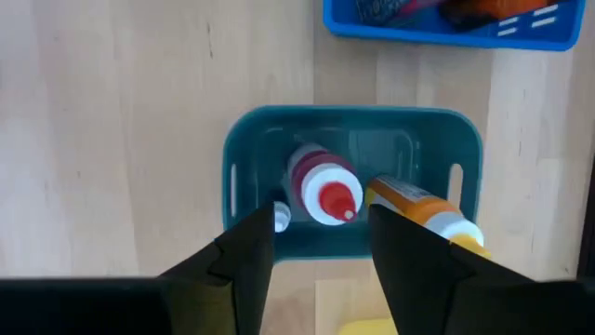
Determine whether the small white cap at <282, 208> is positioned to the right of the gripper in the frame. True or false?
false
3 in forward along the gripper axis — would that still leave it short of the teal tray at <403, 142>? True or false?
true
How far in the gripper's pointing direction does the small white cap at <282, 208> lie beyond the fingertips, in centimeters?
About 8.4 cm, forward only.
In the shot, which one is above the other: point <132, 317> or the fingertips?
In the shot, the fingertips are above point <132, 317>.
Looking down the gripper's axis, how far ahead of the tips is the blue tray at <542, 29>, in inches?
The blue tray at <542, 29> is 4.5 in ahead.
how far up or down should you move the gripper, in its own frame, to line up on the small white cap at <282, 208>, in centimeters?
It's 4.2 cm down.
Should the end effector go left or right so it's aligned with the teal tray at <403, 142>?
My answer: right.
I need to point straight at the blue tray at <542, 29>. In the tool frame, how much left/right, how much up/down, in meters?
Move 0.147 m to the right and 0.070 m up.
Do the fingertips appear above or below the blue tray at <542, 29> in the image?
In the image, the fingertips are below the blue tray at <542, 29>.
